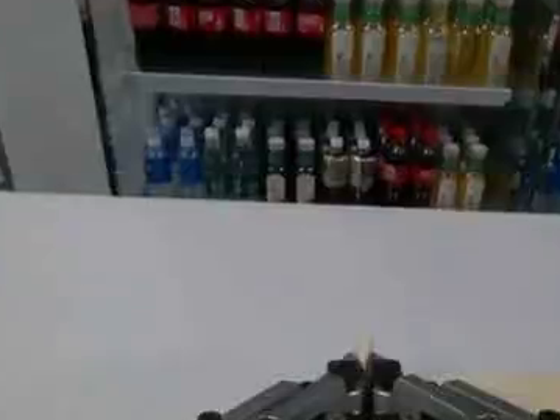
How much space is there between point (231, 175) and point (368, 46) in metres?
0.442

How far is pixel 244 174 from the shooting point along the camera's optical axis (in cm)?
127.9

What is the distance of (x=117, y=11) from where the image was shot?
1.152 m

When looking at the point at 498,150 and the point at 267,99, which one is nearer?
the point at 498,150

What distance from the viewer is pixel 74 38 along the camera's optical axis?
5.740 ft

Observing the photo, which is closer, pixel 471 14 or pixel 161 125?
pixel 471 14

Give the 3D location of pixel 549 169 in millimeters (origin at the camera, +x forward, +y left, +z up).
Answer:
(1256, -688, 105)

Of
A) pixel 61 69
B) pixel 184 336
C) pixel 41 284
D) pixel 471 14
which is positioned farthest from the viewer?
pixel 61 69

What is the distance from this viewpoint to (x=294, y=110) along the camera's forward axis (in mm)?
1429

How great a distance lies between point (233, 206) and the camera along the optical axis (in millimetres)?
500

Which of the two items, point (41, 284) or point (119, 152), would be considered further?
point (119, 152)

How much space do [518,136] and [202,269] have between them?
977 millimetres

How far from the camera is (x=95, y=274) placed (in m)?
0.404

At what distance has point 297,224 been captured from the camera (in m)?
0.474

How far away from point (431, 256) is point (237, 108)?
106.3 cm

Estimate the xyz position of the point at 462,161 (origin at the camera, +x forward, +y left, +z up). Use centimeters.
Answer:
(129.2, -47.0, 12.4)

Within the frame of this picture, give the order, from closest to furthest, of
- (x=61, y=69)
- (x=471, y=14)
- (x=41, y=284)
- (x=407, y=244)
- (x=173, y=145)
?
1. (x=41, y=284)
2. (x=407, y=244)
3. (x=471, y=14)
4. (x=173, y=145)
5. (x=61, y=69)

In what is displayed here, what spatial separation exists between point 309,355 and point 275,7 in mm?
965

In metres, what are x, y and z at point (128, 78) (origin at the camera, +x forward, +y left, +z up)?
(1.192, 0.329, 0.287)

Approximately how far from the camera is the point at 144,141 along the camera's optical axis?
135.9 centimetres

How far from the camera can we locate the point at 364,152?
4.076 feet

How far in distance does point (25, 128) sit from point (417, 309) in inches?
72.57

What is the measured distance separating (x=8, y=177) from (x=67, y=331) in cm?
184.7
